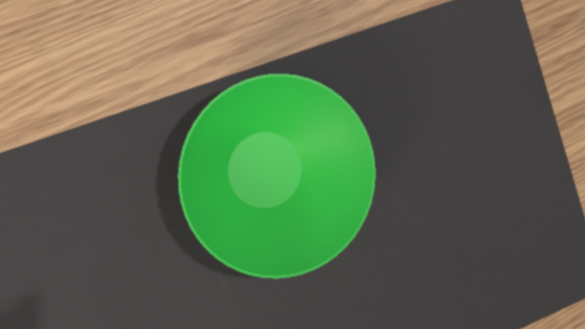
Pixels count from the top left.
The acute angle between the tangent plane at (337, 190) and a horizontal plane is 45 deg.
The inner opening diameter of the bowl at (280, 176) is 122 mm.
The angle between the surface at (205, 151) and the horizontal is 45 deg.
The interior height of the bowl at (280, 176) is 37 mm.
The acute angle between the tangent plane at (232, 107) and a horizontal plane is 47 deg.
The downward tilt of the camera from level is 73 deg.
